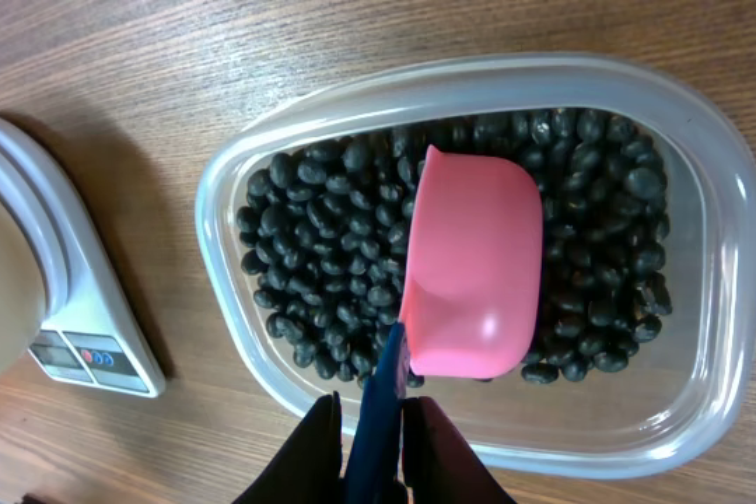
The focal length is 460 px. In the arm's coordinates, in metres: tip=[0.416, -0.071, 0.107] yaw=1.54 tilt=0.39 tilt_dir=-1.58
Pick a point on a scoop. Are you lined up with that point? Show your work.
Scoop: at (473, 252)
Where the gripper would land: (427, 325)
Error right in the image ~ 0.008 m
Error up in the image ~ 0.018 m
Image right, in the arm's axes = (cos(yaw), sin(yaw)) = (cos(1.54), sin(1.54)) = (0.031, 1.000)
Image up, in the arm's axes = (-sin(yaw), cos(yaw)) = (-1.000, 0.031)
Move = error right * image right + error up * image up = 0.008 * (0.031, 1.000) + 0.018 * (-1.000, 0.031) = (-0.018, 0.009) m
Target = tip + move = (0.416, -0.071) + (-0.018, 0.009) = (0.398, -0.062) m
Distance to move = sqrt((-0.018)**2 + 0.009**2) = 0.02012 m
Lined up (within 0.02 m)? 0.02012 >= 0.02, so no
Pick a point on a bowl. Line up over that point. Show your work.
Bowl: at (639, 441)
Where the gripper would land: (427, 325)
Error right in the image ~ 0.060 m
Error up in the image ~ -0.028 m
Image right, in the arm's axes = (cos(yaw), sin(yaw)) = (cos(1.54), sin(1.54)) = (0.031, 1.000)
Image up, in the arm's axes = (-sin(yaw), cos(yaw)) = (-1.000, 0.031)
Move = error right * image right + error up * image up = 0.060 * (0.031, 1.000) + (-0.028) * (-1.000, 0.031) = (0.030, 0.059) m
Target = tip + move = (0.416, -0.071) + (0.030, 0.059) = (0.446, -0.012) m
Distance to move = sqrt(0.030**2 + 0.059**2) = 0.066 m
Lined up already (within 0.02 m)? 0.066 >= 0.02, so no
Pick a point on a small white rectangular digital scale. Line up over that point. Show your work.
Small white rectangular digital scale: at (88, 350)
Where the gripper would land: (427, 325)
Error right in the image ~ -0.282 m
Error up in the image ~ -0.142 m
Image right, in the arm's axes = (cos(yaw), sin(yaw)) = (cos(1.54), sin(1.54)) = (0.031, 1.000)
Image up, in the arm's axes = (-sin(yaw), cos(yaw)) = (-1.000, 0.031)
Move = error right * image right + error up * image up = -0.282 * (0.031, 1.000) + (-0.142) * (-1.000, 0.031) = (0.133, -0.286) m
Target = tip + move = (0.416, -0.071) + (0.133, -0.286) = (0.549, -0.357) m
Distance to move = sqrt(0.133**2 + (-0.286)**2) = 0.315 m
Lined up already (within 0.02 m)? 0.315 >= 0.02, so no
